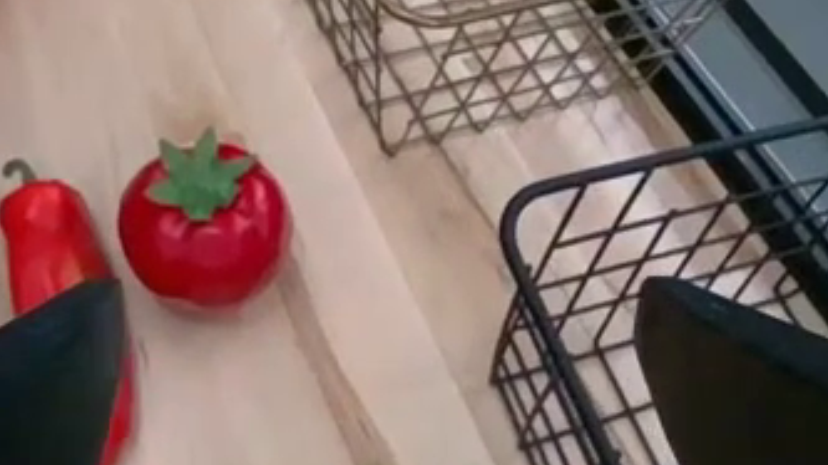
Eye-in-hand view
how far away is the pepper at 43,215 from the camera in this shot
330 mm
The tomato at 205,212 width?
65 mm
